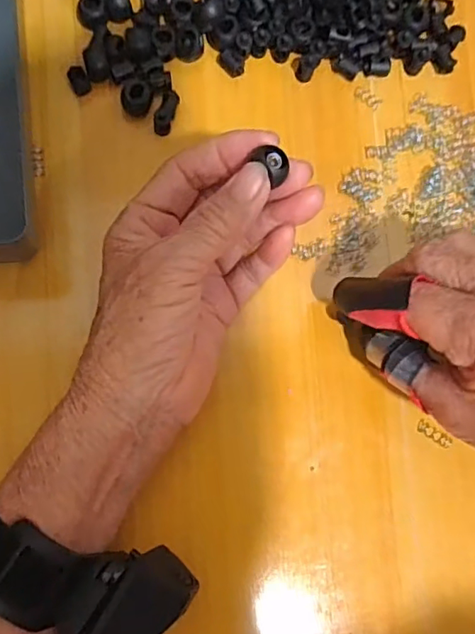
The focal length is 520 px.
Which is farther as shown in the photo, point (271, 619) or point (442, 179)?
point (442, 179)

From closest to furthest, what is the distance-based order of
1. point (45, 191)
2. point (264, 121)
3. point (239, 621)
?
point (239, 621)
point (45, 191)
point (264, 121)

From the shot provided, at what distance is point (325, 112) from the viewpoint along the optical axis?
1.045 feet

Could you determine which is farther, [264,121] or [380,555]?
[264,121]

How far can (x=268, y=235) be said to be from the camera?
10.07 inches

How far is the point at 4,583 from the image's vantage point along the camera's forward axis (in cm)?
19.0

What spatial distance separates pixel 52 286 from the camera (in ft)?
0.910

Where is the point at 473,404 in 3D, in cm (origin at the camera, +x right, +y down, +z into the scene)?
(9.6, 3.7, 22.3)

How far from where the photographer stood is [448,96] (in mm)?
329

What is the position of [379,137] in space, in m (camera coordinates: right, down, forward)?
(0.079, -0.101, 0.319)

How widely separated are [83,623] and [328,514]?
0.135m

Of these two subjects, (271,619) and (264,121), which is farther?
(264,121)

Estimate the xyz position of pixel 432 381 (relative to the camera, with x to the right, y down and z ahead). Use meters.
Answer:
(0.086, 0.030, 0.241)

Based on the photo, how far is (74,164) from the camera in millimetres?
292

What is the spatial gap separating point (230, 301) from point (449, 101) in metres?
0.178

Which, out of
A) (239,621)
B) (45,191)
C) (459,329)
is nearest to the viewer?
(459,329)

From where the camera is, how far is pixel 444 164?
12.55 inches

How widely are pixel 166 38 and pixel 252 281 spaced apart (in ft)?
0.486

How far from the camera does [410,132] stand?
319 millimetres

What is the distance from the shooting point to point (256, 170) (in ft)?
0.745

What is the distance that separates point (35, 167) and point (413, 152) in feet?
0.699

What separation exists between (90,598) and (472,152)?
0.309m

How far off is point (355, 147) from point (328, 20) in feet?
0.237
